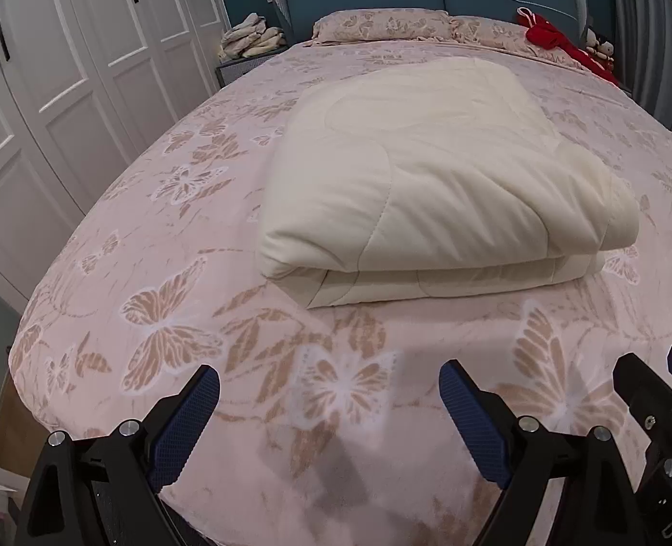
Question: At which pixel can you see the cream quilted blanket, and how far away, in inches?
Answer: [438, 180], 4.8 in

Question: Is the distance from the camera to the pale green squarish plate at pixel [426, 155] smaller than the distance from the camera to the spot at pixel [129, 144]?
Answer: I can't find the pale green squarish plate in this picture.

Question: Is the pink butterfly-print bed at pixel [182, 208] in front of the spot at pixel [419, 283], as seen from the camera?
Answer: nope

